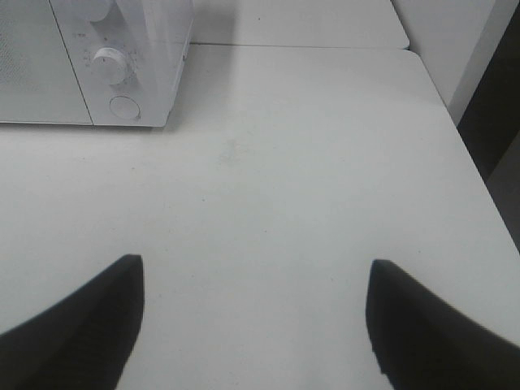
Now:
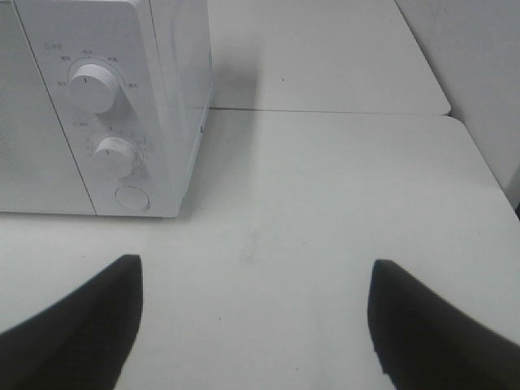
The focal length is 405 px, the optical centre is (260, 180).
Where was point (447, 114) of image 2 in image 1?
[406, 48]
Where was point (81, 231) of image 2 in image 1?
[80, 140]
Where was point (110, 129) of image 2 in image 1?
[105, 40]
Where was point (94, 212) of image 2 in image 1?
[91, 122]
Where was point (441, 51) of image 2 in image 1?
out of view
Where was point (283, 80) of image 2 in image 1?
[259, 18]
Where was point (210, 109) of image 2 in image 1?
[191, 43]
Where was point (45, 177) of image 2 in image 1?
[47, 88]
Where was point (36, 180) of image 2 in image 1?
[39, 91]
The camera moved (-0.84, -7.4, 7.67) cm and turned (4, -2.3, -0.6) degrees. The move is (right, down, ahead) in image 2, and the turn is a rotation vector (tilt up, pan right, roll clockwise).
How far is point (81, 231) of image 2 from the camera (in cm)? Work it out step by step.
In image 1: (80, 140)
Lens distortion: small
Corrected for the turn = (80, 140) rotated by (-4, 2.3, 0.6) degrees = (100, 167)
Parallax in y = 167 - 231 = -64 px
Pixels from centre = 167 - 180 = -13 px
Depth = (focal length * move down - pixels from centre * move ahead) / parallax = (405 * (-7.4) - (-13) * 7.67) / (-64) = (-2997 - (-99.71)) / (-64) = -2897.29 / (-64) = 45.3 cm
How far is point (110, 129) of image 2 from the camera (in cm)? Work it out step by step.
In image 1: (105, 40)
Lens distortion: small
Corrected for the turn = (105, 40) rotated by (-4, 2.3, 0.6) degrees = (128, 71)
Parallax in y = 71 - 129 = -58 px
Pixels from centre = 71 - 180 = -109 px
Depth = (focal length * move down - pixels from centre * move ahead) / parallax = (405 * (-7.4) - (-109) * 7.67) / (-58) = (-2997 - (-836.03)) / (-58) = -2160.97 / (-58) = 37.3 cm
